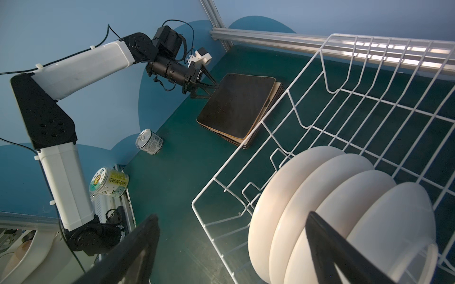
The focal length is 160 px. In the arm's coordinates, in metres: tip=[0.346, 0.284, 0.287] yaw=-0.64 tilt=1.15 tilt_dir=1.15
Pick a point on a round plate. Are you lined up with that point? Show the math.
Round plate: pixel (283, 184)
Where the gripper would land if lowered vertically: (268, 234)
Offset right in the image ≈ 0.027 m
Offset up in the image ≈ 0.043 m
Image right, in the arm's axes = (cos(yaw), sin(yaw)) = (cos(-0.64), sin(-0.64)) = (0.802, -0.597)
Image up, in the arm's axes = (-sin(yaw), cos(yaw)) = (0.597, 0.802)
Move = offset right × image right + offset up × image up = 0.027 × (0.802, -0.597) + 0.043 × (0.597, 0.802) = (0.047, 0.018) m
Goal = tip + move = (0.346, 0.284) + (0.047, 0.018) = (0.393, 0.302) m
Length of the move = √(0.047² + 0.018²) = 0.050 m
Lined up (within 0.02 m)? 0.050 ≥ 0.02, so no
